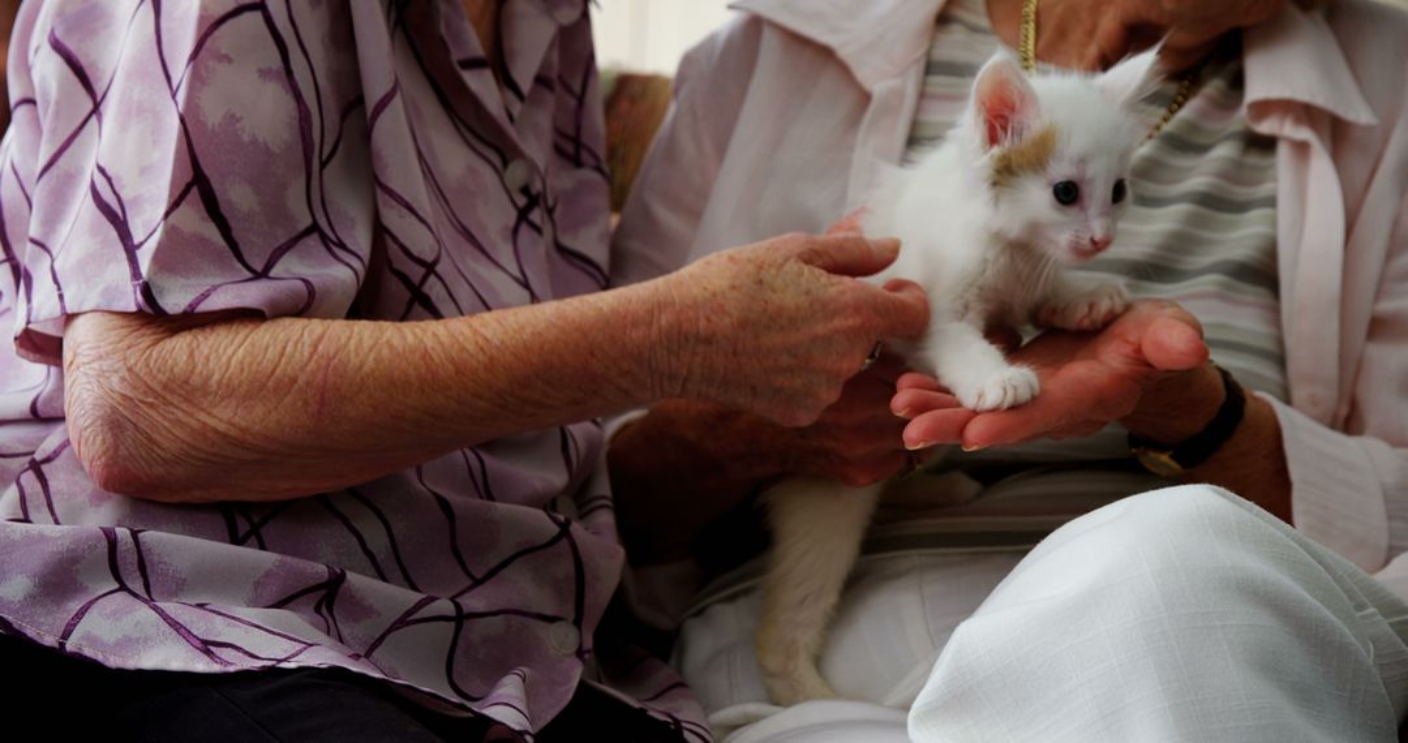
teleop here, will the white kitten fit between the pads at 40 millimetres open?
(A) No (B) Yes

(A) No

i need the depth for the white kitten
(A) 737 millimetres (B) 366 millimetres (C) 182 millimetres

(A) 737 millimetres

